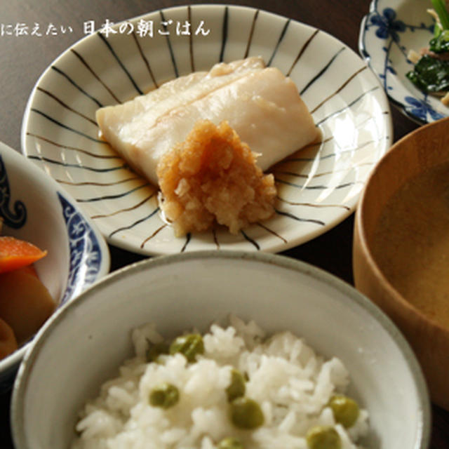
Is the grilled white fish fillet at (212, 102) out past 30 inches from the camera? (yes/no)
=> no
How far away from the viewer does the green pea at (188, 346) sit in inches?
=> 10.3 inches
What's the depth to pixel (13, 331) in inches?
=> 11.4 inches
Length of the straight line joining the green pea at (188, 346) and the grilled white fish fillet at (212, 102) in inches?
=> 5.7 inches
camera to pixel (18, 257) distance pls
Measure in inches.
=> 11.4 inches
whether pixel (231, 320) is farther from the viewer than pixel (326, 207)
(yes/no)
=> no
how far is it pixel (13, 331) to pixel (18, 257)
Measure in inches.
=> 0.9 inches
